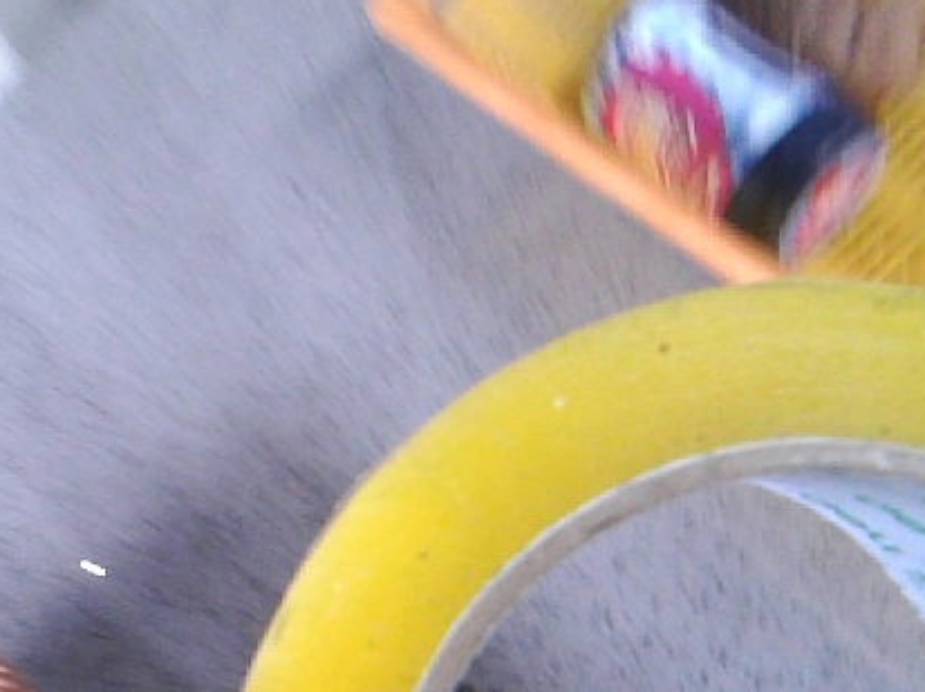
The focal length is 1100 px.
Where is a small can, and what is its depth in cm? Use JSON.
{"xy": [740, 128], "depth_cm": 32.8}
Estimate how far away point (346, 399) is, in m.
0.390
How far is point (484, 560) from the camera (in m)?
0.098
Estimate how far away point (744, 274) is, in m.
0.321
